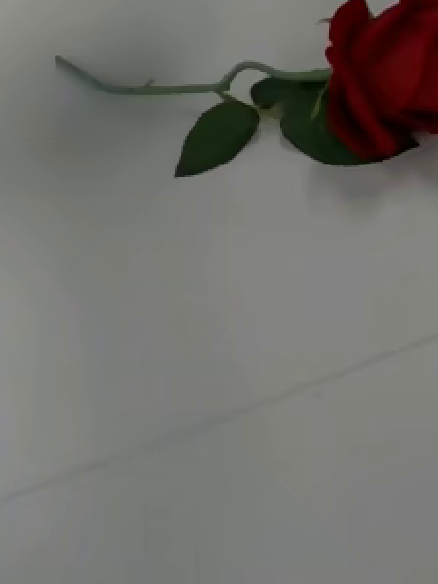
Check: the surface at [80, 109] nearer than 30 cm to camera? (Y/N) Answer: N
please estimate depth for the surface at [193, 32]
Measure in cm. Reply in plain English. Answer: Its depth is about 49.2 cm.
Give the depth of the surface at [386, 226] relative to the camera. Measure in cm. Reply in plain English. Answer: 37.1 cm, roughly.
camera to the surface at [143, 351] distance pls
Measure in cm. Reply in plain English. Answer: Depth: 39.3 cm.
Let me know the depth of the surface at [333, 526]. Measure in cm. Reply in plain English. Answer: Somewhere near 32.0 cm.
